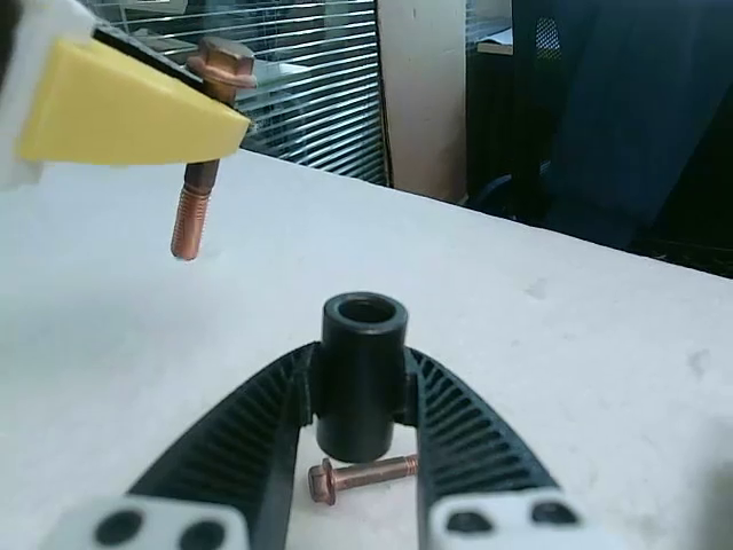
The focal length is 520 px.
If this photo were turned upside down, would the held bolt at pixel (191, 220) show up to the left or right of the black sleeve at pixel (363, 371)?
Options: right | left
right
If the held bolt at pixel (191, 220) and the black sleeve at pixel (363, 371) swapped places, which one would move leftward in the picture, the black sleeve at pixel (363, 371) or the held bolt at pixel (191, 220)?
Options: the held bolt | the black sleeve
the black sleeve
